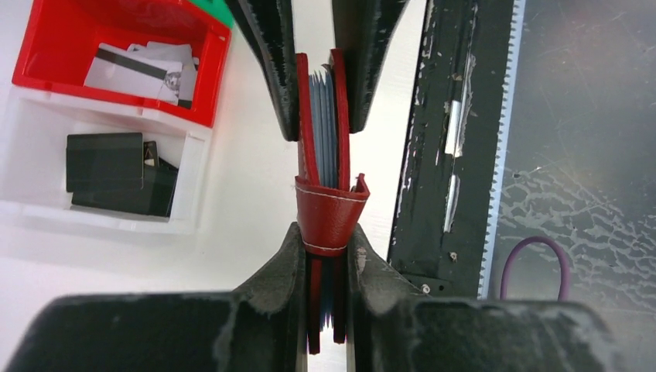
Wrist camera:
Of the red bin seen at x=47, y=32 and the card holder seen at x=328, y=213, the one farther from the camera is the red bin.
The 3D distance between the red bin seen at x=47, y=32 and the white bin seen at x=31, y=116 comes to 8.8 centimeters.
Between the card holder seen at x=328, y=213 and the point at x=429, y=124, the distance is 35.5 centimeters.
